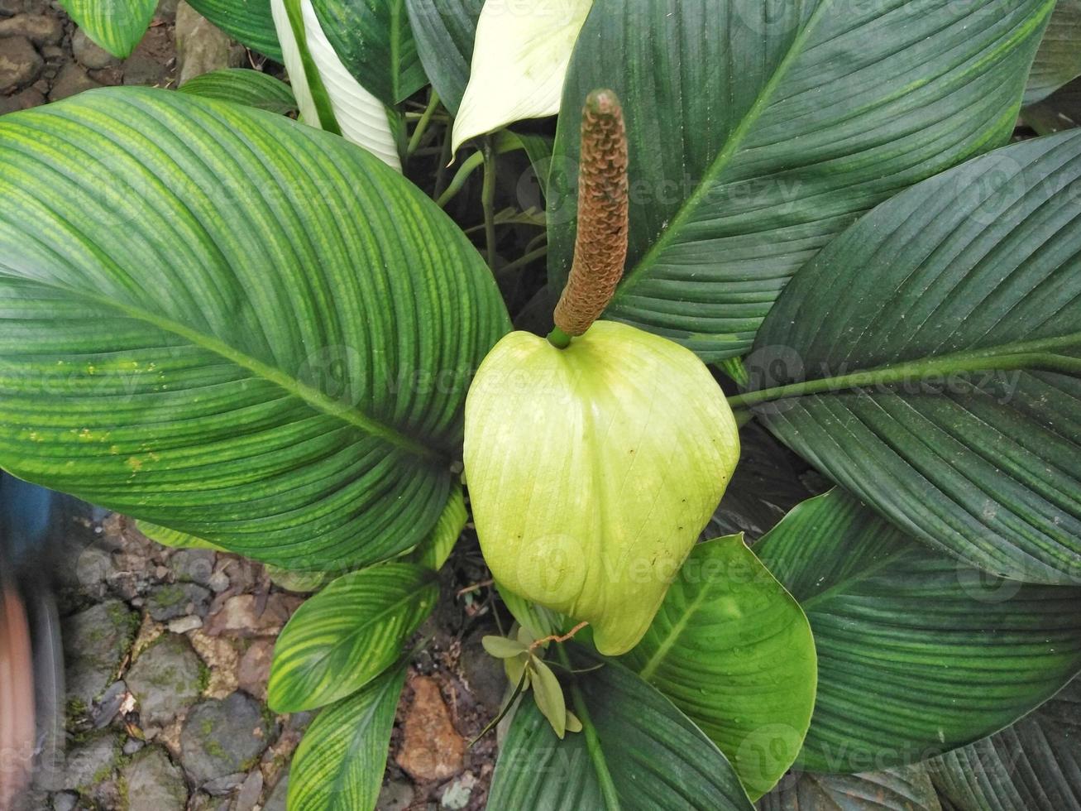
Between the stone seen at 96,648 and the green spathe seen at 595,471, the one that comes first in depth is the green spathe.
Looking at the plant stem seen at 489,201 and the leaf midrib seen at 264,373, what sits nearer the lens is the leaf midrib.
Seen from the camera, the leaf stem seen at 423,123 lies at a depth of 65.6 cm.
